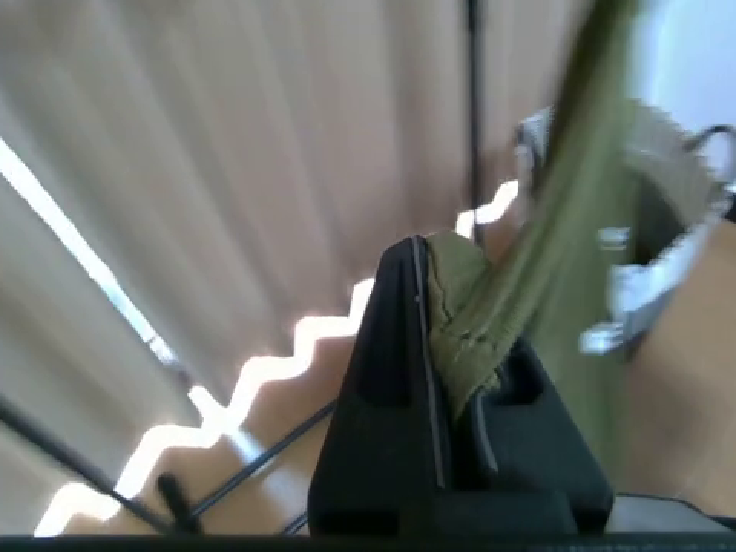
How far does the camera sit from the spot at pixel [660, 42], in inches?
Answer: Roughly 50 in.
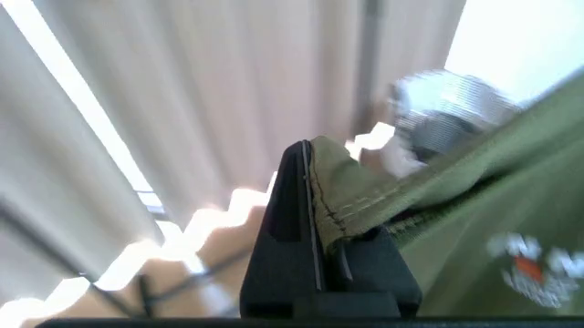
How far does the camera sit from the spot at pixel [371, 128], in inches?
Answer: Roughly 49 in.
